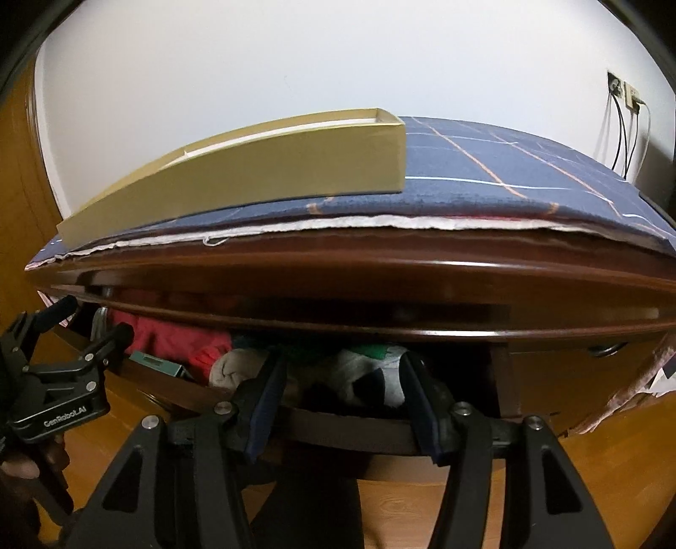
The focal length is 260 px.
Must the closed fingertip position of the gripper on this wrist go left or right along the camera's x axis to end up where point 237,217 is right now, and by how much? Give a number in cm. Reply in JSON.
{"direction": "left", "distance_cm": 5.2}

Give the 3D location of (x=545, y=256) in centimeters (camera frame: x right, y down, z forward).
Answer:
(9.3, -1.5, 9.0)

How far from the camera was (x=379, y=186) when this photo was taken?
0.11 meters

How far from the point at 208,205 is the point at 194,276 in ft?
0.13

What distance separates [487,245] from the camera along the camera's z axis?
0.10m

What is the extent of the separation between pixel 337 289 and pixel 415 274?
3.3 centimetres

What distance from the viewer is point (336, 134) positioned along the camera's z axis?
9.7 cm

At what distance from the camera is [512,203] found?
0.10 metres

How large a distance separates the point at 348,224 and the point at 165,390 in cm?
14.0

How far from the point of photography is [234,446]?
66 mm

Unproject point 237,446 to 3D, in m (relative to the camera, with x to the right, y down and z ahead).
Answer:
(-0.033, 0.049, 0.067)

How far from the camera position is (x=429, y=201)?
104 mm

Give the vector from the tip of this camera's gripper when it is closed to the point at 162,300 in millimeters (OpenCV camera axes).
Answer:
(-129, -29, 26)

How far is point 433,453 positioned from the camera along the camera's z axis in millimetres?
73

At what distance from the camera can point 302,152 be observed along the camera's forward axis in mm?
103

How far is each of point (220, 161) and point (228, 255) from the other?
0.162 ft

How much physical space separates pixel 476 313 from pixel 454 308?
0.038 ft

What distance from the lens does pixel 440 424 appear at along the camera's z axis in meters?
0.08

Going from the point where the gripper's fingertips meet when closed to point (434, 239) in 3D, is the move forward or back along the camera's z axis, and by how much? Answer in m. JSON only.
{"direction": "back", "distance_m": 0.027}

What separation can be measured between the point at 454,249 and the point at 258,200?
9.5cm

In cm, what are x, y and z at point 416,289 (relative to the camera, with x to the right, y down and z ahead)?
(3.1, 0.0, 10.2)

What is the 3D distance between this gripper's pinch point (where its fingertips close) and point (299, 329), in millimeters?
29
